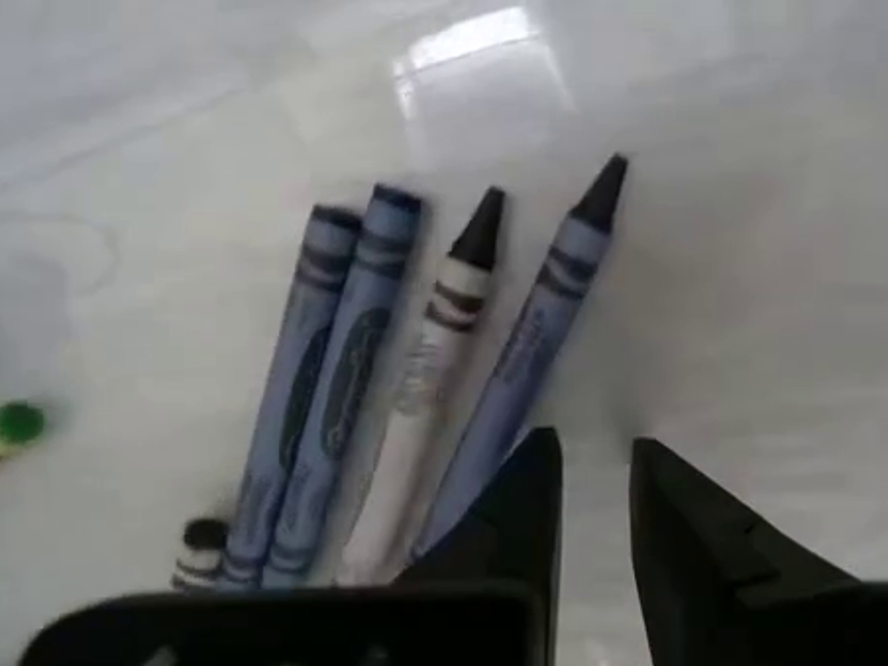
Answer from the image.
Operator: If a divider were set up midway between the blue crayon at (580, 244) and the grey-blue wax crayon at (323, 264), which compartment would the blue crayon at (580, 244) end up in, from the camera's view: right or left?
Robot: right
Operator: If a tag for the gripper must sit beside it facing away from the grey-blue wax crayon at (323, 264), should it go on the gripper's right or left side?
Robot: right
